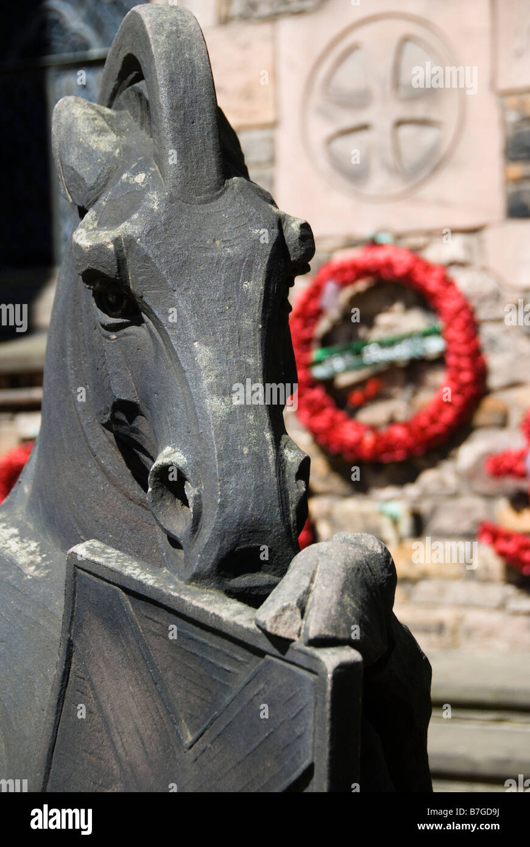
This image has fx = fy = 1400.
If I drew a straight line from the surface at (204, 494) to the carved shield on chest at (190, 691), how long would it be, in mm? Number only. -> 192
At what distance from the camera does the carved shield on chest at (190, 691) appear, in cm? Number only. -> 135.4
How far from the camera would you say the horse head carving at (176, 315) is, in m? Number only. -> 1.410
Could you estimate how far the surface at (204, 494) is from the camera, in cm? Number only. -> 135.1
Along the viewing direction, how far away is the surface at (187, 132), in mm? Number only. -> 1461
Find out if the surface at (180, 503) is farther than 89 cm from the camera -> Yes.
